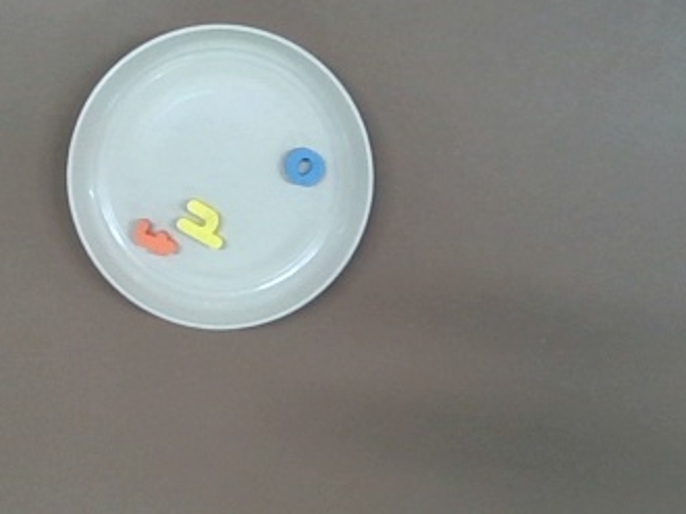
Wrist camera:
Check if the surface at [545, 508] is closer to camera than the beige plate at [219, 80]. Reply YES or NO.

NO.

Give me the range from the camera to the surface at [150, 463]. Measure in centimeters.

The estimated depth of the surface at [150, 463] from the camera is 57.9 cm.

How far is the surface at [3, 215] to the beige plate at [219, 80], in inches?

Going straight from the surface at [3, 215] to the beige plate at [219, 80] covers 6.9 in.

